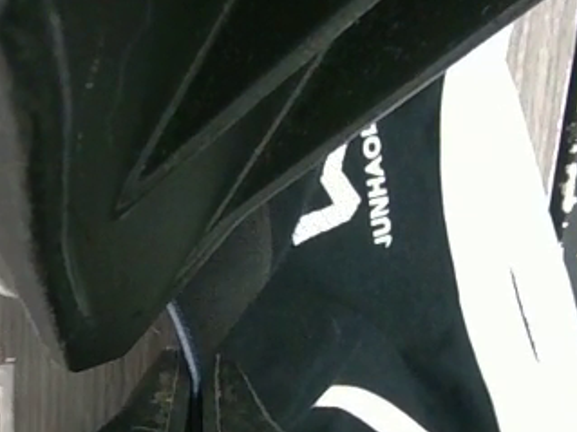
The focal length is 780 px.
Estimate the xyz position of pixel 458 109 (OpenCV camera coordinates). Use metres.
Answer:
(0.052, -0.033, 0.256)

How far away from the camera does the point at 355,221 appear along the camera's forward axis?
25.2 centimetres

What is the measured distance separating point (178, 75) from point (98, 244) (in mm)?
18

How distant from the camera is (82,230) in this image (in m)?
0.07

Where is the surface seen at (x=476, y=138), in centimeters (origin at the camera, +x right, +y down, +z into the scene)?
(5.8, -2.4, 25.8)

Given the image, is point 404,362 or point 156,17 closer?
point 156,17

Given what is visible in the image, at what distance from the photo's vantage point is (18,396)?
25.0 centimetres

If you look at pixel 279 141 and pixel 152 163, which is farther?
pixel 279 141

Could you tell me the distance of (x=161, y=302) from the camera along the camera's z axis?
0.10 m

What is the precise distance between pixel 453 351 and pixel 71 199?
21.6 centimetres

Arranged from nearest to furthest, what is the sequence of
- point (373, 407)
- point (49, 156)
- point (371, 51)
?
point (49, 156), point (371, 51), point (373, 407)

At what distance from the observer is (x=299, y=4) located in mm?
68

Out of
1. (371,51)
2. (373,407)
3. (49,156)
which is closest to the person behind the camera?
(49,156)

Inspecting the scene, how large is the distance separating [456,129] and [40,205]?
210mm

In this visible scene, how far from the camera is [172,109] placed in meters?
0.07

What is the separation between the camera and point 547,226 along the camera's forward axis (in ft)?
0.87

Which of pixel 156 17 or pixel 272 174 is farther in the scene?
pixel 272 174

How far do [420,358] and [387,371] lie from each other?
0.038 feet

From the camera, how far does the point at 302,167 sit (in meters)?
0.10

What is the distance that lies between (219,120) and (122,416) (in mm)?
50

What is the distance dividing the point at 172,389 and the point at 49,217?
0.06m

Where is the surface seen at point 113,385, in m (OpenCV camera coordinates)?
(-0.059, 0.057, 0.254)

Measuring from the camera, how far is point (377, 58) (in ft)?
0.28
